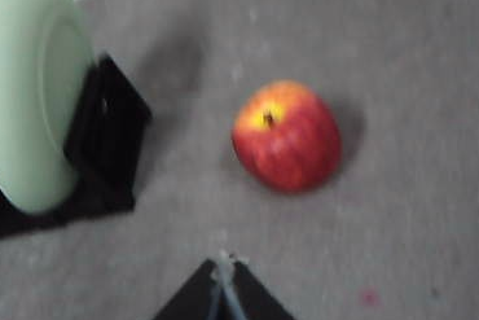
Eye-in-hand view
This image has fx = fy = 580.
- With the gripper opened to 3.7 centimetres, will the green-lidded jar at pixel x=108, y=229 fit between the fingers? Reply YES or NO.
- I'd need a view that shows the green-lidded jar, and this one doesn't.
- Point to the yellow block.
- I can't answer that: there isn't a yellow block in the photo.
